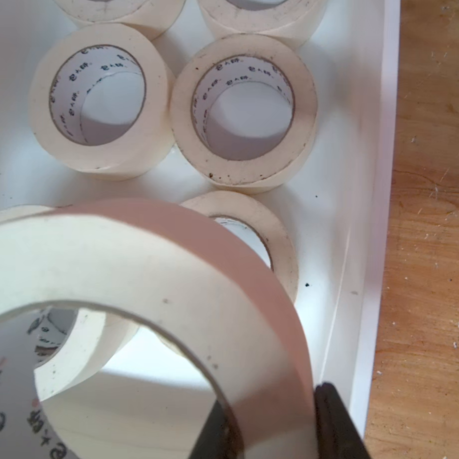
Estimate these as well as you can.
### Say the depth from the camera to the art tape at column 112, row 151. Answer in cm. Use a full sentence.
The depth of the art tape at column 112, row 151 is 26.3 cm.

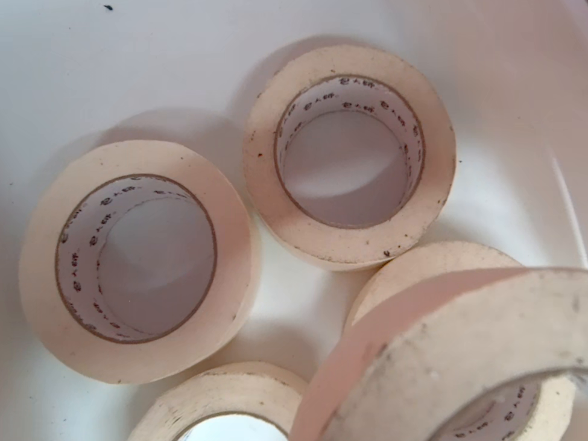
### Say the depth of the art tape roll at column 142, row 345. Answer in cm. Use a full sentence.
The depth of the art tape roll at column 142, row 345 is 19.6 cm.

